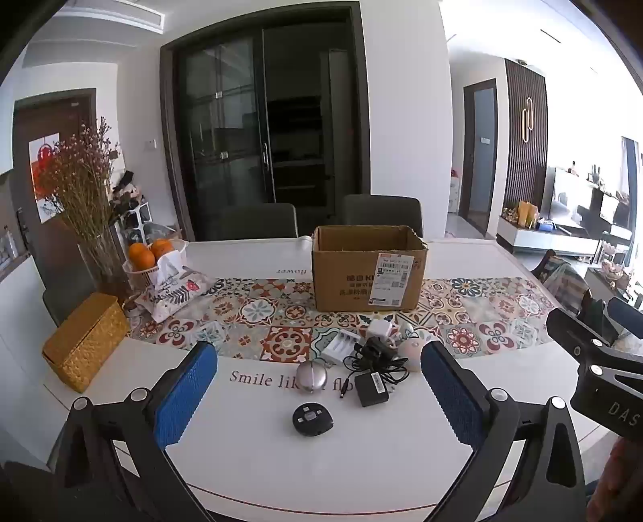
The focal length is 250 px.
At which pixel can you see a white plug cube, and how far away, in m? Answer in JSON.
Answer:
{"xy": [378, 327], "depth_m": 0.465}

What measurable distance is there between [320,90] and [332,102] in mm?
191

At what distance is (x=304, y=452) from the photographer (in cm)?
28.6

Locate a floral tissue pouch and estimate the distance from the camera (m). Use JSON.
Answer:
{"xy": [177, 293], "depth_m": 0.570}

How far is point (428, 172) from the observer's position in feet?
4.958

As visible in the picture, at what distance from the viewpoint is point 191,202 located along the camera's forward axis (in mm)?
1871

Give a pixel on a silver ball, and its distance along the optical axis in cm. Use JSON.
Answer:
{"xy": [312, 376], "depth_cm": 37.9}

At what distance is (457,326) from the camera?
482mm

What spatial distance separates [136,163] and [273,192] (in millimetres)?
1342

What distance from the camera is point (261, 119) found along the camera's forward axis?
4.959ft

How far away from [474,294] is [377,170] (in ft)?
4.045

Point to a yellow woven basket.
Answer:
[87, 341]

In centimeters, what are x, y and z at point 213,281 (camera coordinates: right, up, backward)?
(-30.4, -2.5, -66.9)

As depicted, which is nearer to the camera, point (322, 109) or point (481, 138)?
point (322, 109)

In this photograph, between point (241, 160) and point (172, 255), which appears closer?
point (172, 255)

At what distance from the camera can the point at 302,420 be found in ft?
1.020

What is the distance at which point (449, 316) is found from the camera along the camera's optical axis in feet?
1.686

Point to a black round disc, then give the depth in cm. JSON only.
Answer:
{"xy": [312, 419], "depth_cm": 31.1}

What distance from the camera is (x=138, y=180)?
1.671 metres

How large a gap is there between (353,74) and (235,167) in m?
1.143

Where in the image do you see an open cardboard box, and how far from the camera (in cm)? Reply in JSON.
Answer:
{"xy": [368, 269], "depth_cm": 48.2}

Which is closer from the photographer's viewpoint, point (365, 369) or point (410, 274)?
point (365, 369)

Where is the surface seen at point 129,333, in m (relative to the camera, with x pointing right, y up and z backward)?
(-0.503, -0.159, -0.502)
